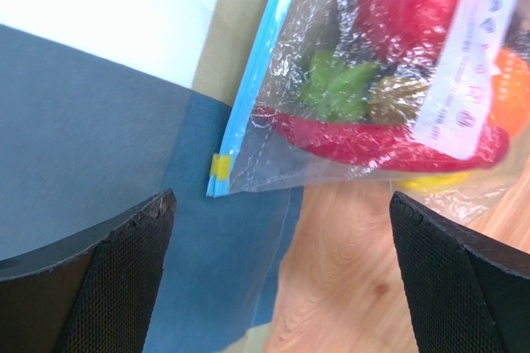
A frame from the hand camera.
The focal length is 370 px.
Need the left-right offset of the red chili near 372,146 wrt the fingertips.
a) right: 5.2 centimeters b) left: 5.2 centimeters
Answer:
a)
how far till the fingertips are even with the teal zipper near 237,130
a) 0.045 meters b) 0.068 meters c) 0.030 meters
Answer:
b)
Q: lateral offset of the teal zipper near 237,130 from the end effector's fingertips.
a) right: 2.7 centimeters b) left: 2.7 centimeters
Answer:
b)
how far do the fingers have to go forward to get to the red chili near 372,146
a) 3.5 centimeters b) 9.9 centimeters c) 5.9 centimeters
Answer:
c)
